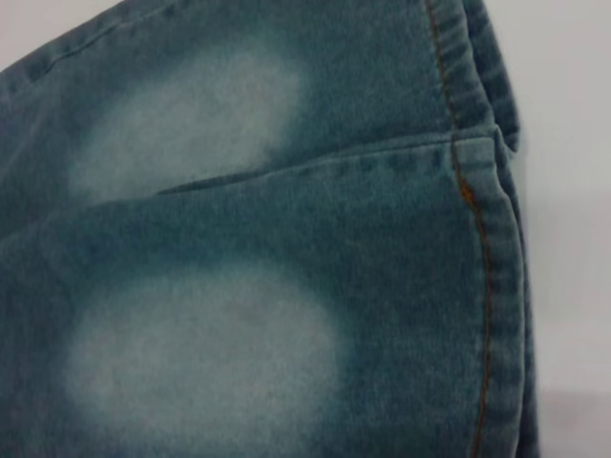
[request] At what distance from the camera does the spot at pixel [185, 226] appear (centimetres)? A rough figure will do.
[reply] ~31 centimetres.
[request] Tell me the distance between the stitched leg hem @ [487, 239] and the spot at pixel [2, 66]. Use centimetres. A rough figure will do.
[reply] ~42 centimetres.
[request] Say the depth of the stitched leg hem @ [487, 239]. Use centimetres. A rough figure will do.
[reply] ~24 centimetres.
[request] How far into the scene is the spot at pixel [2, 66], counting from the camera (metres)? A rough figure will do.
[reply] ~0.48 metres.
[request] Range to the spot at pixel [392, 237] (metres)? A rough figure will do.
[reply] ~0.26 metres.
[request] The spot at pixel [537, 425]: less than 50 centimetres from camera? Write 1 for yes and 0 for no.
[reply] 1
